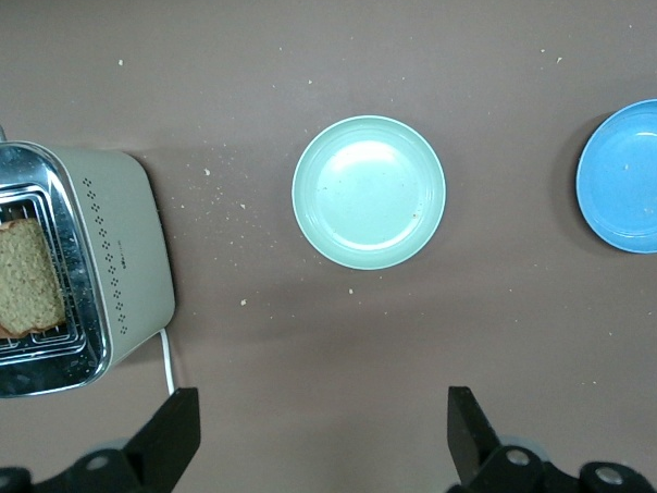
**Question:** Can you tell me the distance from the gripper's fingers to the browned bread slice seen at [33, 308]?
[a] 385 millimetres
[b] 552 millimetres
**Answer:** a

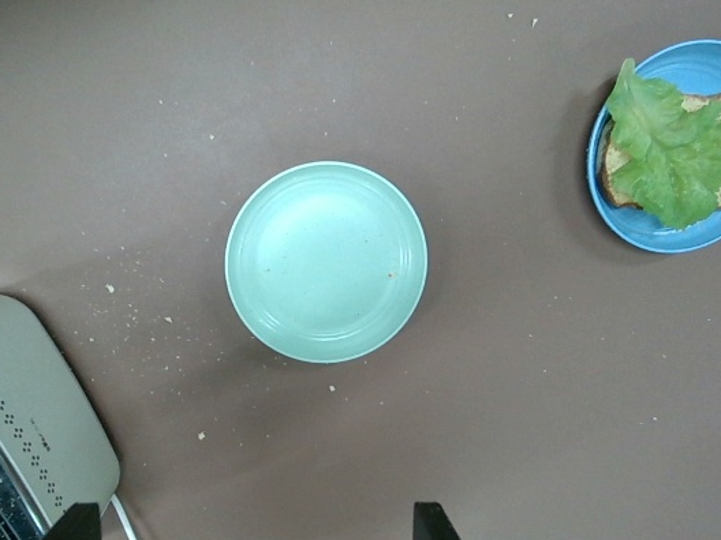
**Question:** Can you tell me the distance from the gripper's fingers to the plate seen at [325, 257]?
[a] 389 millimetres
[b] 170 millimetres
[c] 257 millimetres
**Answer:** a

